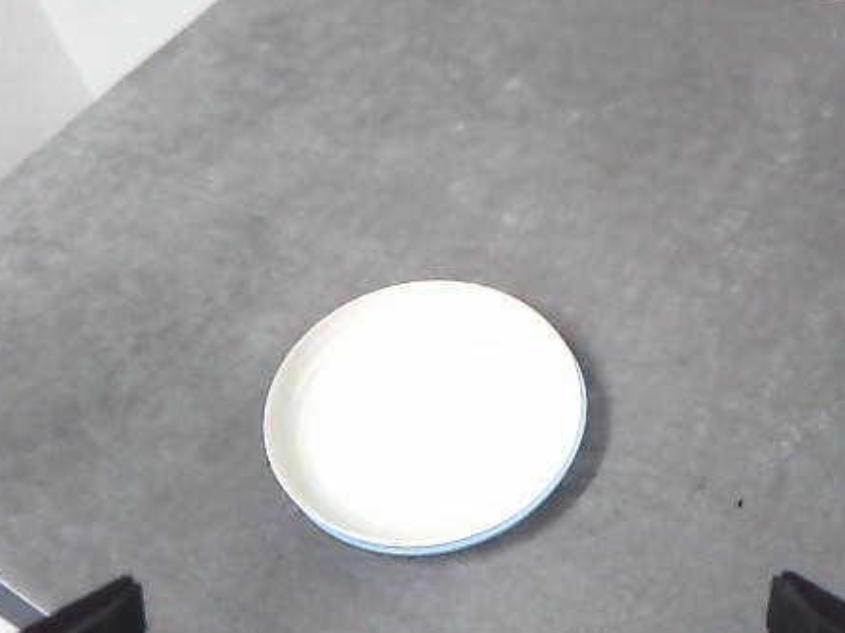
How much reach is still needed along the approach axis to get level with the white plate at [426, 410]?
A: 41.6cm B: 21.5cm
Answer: A
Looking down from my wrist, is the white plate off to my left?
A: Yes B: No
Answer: A
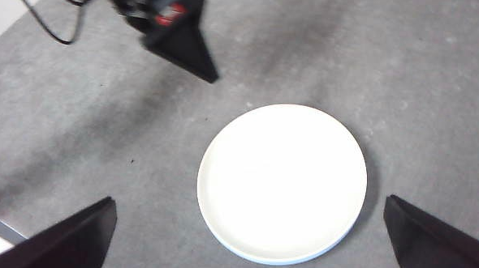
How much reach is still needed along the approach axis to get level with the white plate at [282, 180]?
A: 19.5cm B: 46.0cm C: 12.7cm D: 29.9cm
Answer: D
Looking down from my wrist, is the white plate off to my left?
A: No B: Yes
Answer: A
